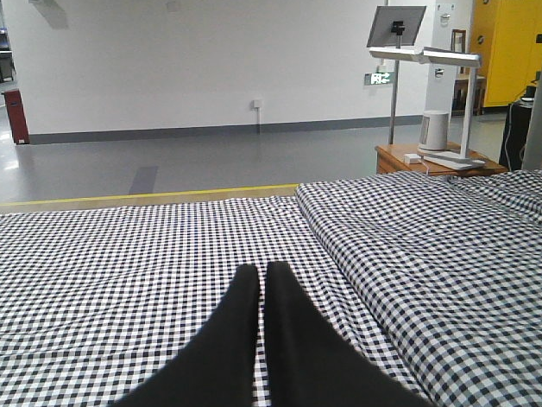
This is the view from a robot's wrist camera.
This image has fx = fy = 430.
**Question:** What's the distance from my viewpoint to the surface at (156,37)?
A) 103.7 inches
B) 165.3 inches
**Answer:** B

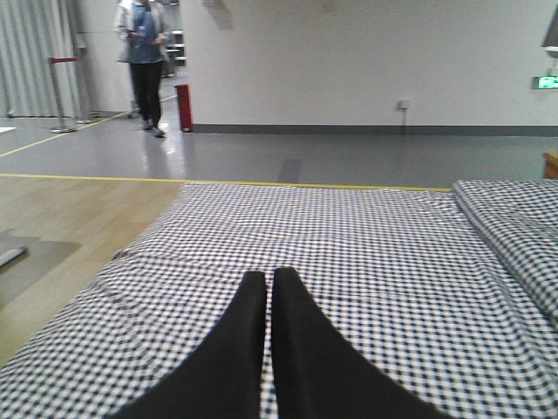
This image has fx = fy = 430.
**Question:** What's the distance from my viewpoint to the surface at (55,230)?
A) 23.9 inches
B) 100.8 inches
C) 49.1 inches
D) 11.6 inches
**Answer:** B

